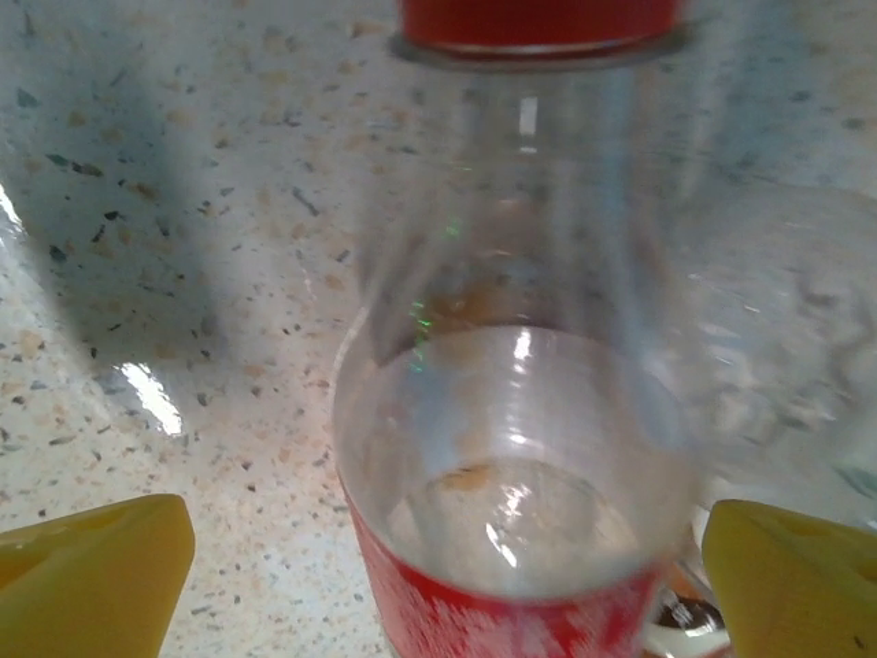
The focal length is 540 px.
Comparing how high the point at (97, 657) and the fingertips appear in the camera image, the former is lower.
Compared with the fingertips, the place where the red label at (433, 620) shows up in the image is lower.
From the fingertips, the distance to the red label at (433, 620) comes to 16 mm.
